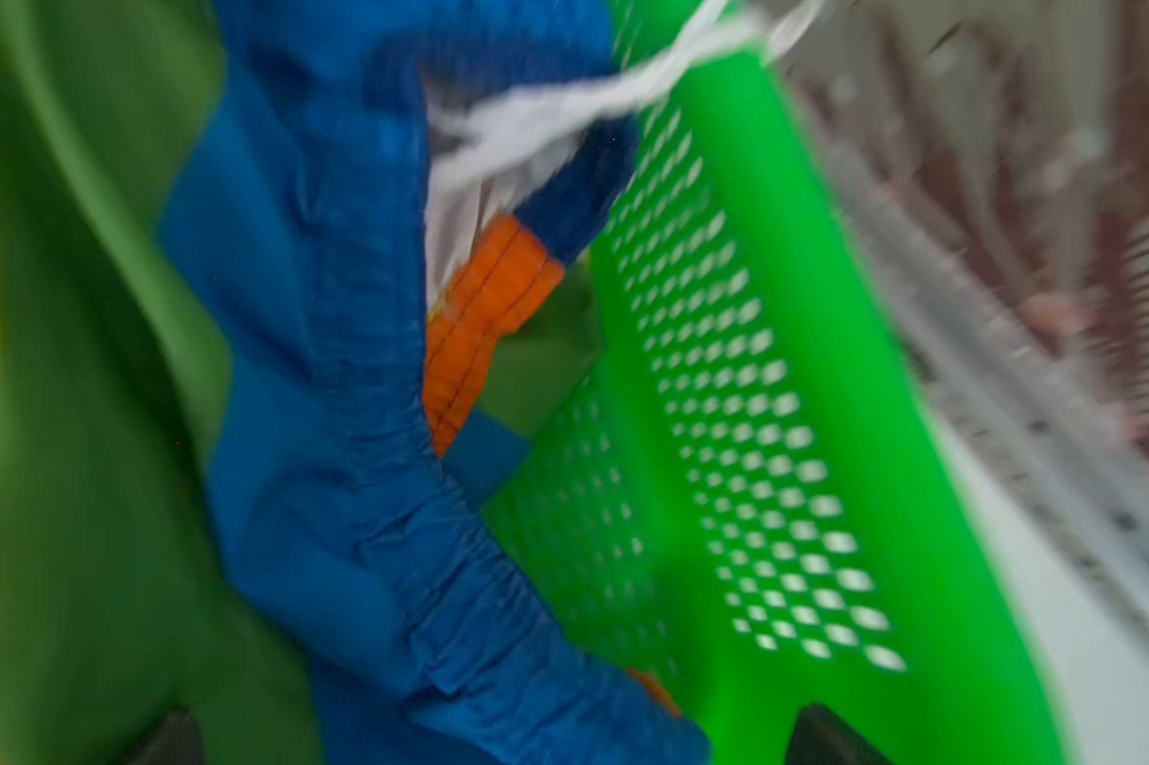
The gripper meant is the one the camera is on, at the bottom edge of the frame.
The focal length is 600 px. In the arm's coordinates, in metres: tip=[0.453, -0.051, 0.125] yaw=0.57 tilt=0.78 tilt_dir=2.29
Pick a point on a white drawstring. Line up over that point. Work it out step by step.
White drawstring: at (619, 91)
Where the gripper would land: (507, 713)
Error right in the picture ≈ 0.028 m
Error up in the picture ≈ 0.122 m
Picture right, in the arm's axes = (cos(yaw), sin(yaw)) = (cos(0.57), sin(0.57)) = (0.842, 0.540)
Picture up, in the arm's axes = (-sin(yaw), cos(yaw)) = (-0.540, 0.842)
Move = error right · picture right + error up · picture up = 0.028 · (0.842, 0.540) + 0.122 · (-0.540, 0.842) = (-0.042, 0.118) m
New position = tip + move = (0.453, -0.051) + (-0.042, 0.118) = (0.411, 0.067) m
Distance to move = √((-0.042)² + 0.118²) = 0.125 m
Lined up to begin with (within 0.02 m)? 0.125 ≥ 0.02, so no
